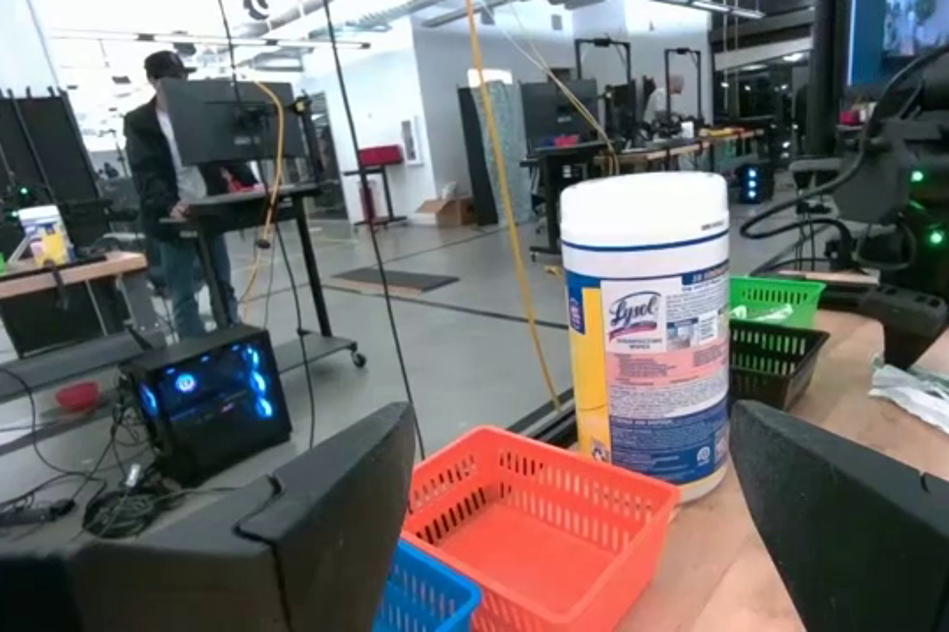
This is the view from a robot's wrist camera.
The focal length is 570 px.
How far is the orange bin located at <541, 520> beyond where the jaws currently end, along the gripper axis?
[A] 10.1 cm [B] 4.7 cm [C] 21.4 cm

C

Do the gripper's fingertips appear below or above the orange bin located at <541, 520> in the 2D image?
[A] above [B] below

A

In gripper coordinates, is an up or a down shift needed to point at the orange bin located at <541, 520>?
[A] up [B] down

B

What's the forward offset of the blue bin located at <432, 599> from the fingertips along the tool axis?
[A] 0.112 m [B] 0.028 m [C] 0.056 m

A

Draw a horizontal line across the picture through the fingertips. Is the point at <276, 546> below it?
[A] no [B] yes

B

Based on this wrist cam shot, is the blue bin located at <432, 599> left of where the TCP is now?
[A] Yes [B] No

A

